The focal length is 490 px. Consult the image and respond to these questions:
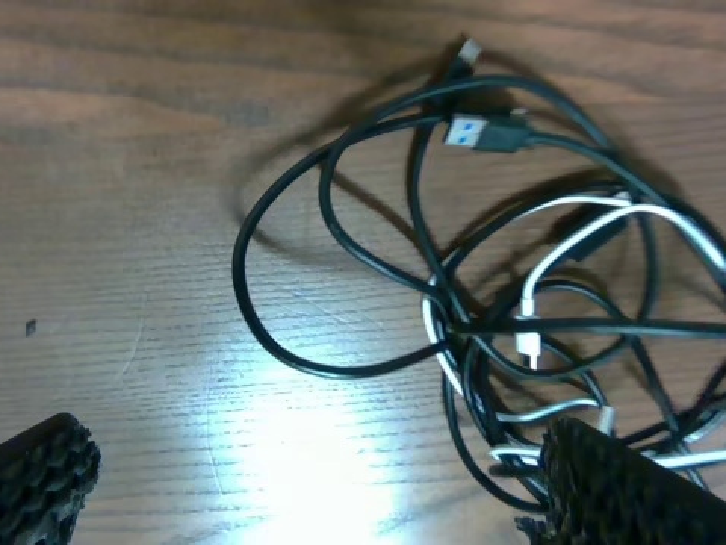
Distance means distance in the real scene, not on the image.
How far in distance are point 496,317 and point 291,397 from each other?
9.8 centimetres

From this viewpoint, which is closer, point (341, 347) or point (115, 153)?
point (115, 153)

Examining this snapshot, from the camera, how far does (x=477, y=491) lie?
258 mm

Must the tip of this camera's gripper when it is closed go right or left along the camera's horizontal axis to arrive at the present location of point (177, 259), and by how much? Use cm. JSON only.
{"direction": "left", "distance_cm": 6.7}

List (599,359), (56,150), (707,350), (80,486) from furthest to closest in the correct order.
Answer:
(707,350) > (599,359) > (56,150) > (80,486)

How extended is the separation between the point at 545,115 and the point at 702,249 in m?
0.091

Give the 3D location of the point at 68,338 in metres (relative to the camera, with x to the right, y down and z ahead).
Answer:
(-0.122, 0.027, 0.194)

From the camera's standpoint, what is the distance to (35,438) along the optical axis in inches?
3.03

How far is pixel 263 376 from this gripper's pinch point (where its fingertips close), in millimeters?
128

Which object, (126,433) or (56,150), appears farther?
(126,433)

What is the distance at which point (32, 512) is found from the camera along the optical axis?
0.076 meters

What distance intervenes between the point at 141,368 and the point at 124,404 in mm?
19

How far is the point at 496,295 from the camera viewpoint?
0.231 m

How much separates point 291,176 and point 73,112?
0.085 m

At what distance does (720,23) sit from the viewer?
22.1 centimetres

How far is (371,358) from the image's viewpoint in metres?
0.226

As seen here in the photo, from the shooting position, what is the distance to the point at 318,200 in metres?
0.202

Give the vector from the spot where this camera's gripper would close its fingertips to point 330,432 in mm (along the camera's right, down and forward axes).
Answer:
(-6, 41, 136)

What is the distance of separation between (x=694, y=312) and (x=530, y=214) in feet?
0.351

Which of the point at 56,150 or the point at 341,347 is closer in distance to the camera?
the point at 56,150

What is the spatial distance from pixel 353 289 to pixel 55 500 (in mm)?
146

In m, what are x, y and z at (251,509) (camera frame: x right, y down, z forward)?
(-0.054, 0.115, 0.233)

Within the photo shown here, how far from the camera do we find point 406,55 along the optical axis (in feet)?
0.641

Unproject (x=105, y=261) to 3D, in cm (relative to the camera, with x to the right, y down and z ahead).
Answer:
(-10.4, -0.5, 18.9)

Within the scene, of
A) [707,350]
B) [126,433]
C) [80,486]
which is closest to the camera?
[80,486]

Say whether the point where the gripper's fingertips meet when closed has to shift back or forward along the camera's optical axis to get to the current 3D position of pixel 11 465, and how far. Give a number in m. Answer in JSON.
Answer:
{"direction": "back", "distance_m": 0.025}

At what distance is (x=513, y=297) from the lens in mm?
219
